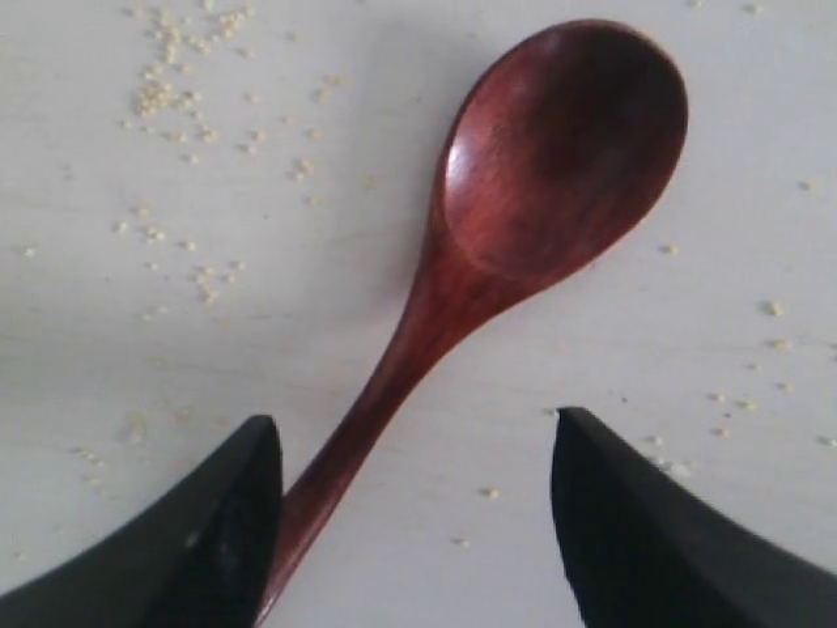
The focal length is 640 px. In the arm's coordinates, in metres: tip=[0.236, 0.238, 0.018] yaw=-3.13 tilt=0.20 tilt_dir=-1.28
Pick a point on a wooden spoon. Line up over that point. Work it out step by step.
Wooden spoon: pixel (563, 151)
Going straight down, the gripper lands at: (417, 410)
Gap right in the picture ≈ 0.028 m
Gap up in the picture ≈ 0.058 m
Picture right, in the arm's axes = (cos(yaw), sin(yaw)) = (cos(-3.13), sin(-3.13)) = (-1.000, -0.012)
Picture up, in the arm's axes = (-sin(yaw), cos(yaw)) = (0.012, -1.000)
Move = gap right * picture right + gap up * picture up = 0.028 * (-1.000, -0.012) + 0.058 * (0.012, -1.000) = (-0.027, -0.058) m
New position = tip + move = (0.236, 0.238) + (-0.027, -0.058) = (0.209, 0.180) m
Length of the move = sqrt((-0.027)^2 + (-0.058)^2) = 0.064 m
Lined up before the move (within 0.02 m)? 0.064 >= 0.02, so no
